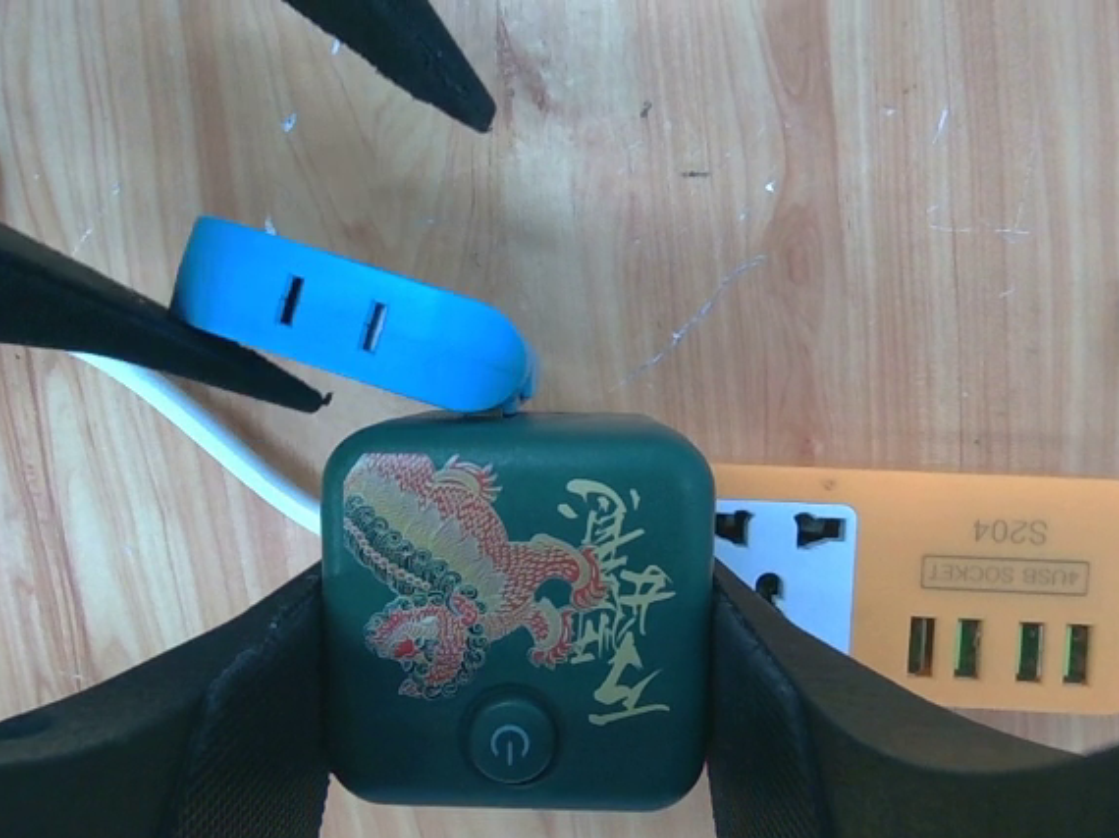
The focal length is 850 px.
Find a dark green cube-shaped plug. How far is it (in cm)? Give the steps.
Position in the image: (513, 528)
Opposite edges: (510, 806), (520, 417)
Size in pixels = √((520 − 510)² + (806 − 417)²) = 389 px
Physical size ≈ 5.7 cm
Depth = focal length × physical size ÷ size in pixels = 850 × 5.7 ÷ 389 = 12.5 cm
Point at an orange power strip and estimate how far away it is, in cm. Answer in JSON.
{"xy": [1006, 577], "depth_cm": 17.4}
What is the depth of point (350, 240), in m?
0.204
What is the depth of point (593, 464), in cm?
11.7
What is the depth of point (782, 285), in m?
0.198
